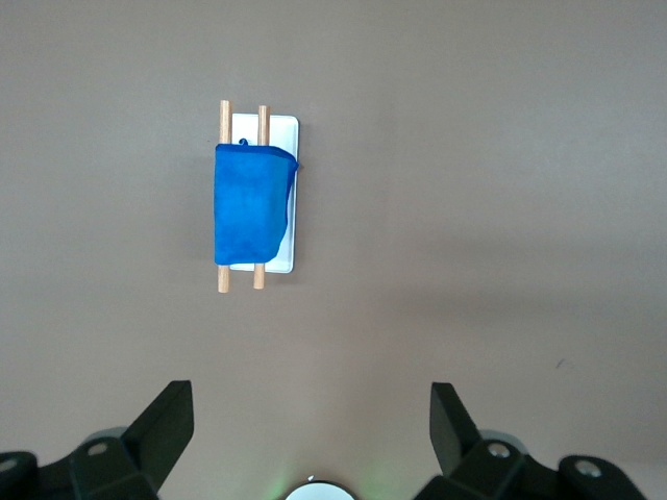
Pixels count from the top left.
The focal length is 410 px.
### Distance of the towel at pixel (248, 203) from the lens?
513 millimeters

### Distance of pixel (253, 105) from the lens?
612 millimeters

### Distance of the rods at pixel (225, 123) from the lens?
489 millimeters

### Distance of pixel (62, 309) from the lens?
681 millimeters

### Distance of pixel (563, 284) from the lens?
636 millimeters

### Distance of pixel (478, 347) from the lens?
659 millimeters

